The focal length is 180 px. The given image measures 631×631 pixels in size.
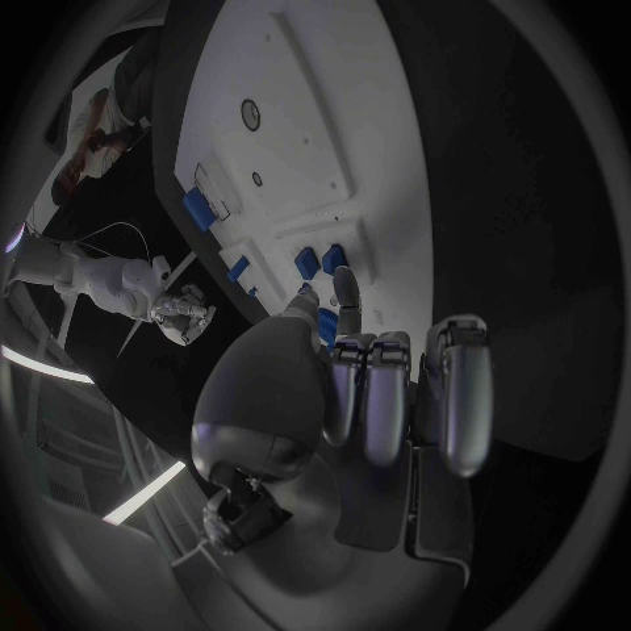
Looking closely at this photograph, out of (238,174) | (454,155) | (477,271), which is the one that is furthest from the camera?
(238,174)

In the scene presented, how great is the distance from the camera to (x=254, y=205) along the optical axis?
19.3cm

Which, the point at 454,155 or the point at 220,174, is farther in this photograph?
the point at 220,174

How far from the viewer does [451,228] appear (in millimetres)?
93

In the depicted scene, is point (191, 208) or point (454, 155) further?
point (191, 208)

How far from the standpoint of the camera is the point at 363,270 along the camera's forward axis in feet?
0.496

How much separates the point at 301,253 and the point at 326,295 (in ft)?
0.229

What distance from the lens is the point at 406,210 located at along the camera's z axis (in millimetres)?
102

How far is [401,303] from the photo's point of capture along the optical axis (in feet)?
0.528

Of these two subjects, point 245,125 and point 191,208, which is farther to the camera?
point 191,208

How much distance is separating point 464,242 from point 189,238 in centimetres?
73.1

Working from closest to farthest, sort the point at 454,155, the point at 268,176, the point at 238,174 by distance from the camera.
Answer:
the point at 454,155 < the point at 268,176 < the point at 238,174

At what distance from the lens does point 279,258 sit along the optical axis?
0.804ft

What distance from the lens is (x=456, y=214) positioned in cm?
8.6

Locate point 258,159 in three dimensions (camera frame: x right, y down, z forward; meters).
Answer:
(-0.053, -0.111, 0.130)

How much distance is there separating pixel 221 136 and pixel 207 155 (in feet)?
0.159

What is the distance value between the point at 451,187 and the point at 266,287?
0.290 metres

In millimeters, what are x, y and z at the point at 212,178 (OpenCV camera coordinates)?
(-128, -134, 169)

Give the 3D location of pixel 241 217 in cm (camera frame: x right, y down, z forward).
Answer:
(-11.1, -11.5, 22.9)

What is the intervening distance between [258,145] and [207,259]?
55.8 cm

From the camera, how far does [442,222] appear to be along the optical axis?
0.312 ft

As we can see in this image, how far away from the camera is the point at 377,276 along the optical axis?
15.8 cm

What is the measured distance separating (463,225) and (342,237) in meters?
0.091
